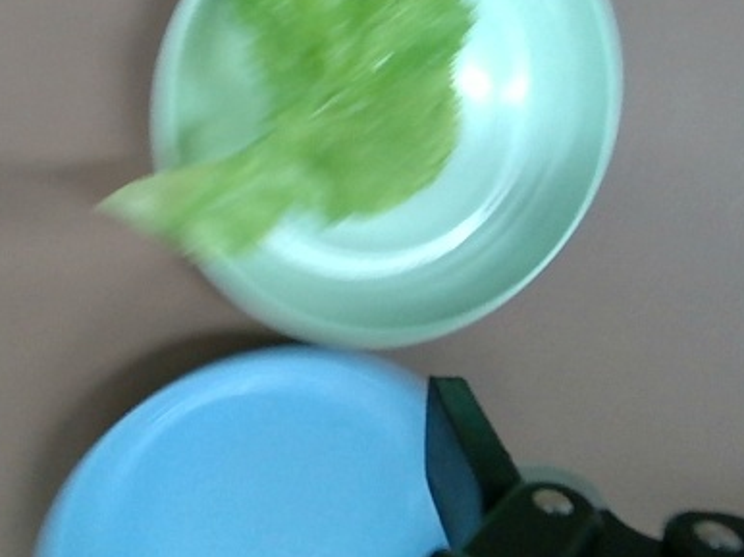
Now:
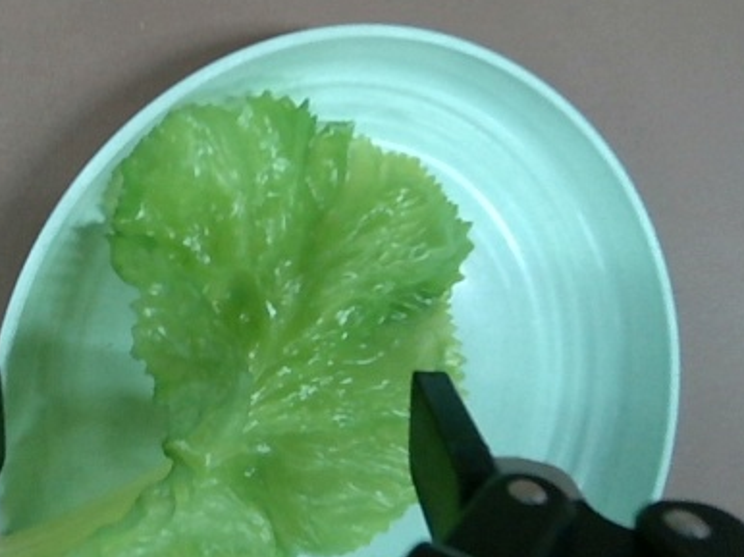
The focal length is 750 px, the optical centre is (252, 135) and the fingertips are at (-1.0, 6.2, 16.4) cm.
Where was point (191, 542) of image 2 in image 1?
[279, 192]
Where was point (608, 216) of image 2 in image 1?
[572, 9]
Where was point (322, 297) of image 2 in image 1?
[366, 48]
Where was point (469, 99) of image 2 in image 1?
out of view
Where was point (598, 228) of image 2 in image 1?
[565, 17]
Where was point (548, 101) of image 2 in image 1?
out of view
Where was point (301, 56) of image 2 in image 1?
out of view
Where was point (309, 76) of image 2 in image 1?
out of view
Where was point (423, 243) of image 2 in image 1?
[434, 16]
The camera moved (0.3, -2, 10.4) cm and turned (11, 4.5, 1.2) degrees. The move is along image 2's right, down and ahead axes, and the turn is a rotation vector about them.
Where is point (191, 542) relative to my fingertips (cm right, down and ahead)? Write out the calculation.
Same point in image 1: (279, 192)
Lens distortion: small
With the camera's turn undone = (279, 192) rotated by (-11, -4.5, -1.2) degrees = (223, 341)
Disparity in y = 341 − 542 = -201 px
Pixels from centre = 341 − 135 = 206 px
Depth = (focal length × move down − pixels from centre × move ahead) / disparity = (750 × (-2) − 206 × 10.4) / (-201) = (-1500 − 2142.4) / (-201) = -3642.4 / (-201) = 18.1 cm
Right of the camera = (x − centre x) × depth / focal length = (191 − 252) × 18.1 / 750 = -1.5 cm
Down from the camera = (y − centre y) × depth / focal length = (542 − 135) × 18.1 / 750 = 9.8 cm
From the fingertips = (right, down, depth) − fingertips = (-1.5, 9.8, 18.1) − (-1.0, 6.2, 16.4) = (-0.5, 3.6, 1.7) cm
Would closing now pinch that exact spot? no
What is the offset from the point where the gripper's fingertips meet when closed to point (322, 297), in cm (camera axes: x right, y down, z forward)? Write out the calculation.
Same point in image 1: (366, 48)
Lens distortion: small
With the camera's turn undone = (366, 48) rotated by (-11, -4.5, -1.2) degrees = (306, 191)
Disparity in y = 191 − 297 = -106 px
Pixels from centre = 191 − 135 = 56 px
Depth = (focal length × move down − pixels from centre × move ahead) / disparity = (750 × (-2) − 56 × 10.4) / (-106) = (-1500 − 582.4) / (-106) = -2082.4 / (-106) = 19.6 cm
Right of the camera = (x − centre x) × depth / focal length = (322 − 252) × 19.6 / 750 = 1.8 cm
Down from the camera = (y − centre y) × depth / focal length = (297 − 135) × 19.6 / 750 = 4.2 cm
From the fingertips = (right, down, depth) − fingertips = (1.8, 4.2, 19.6) − (-1.0, 6.2, 16.4) = (2.8, -2.0, 3.2) cm
Would closing now pinch that exact spot? no
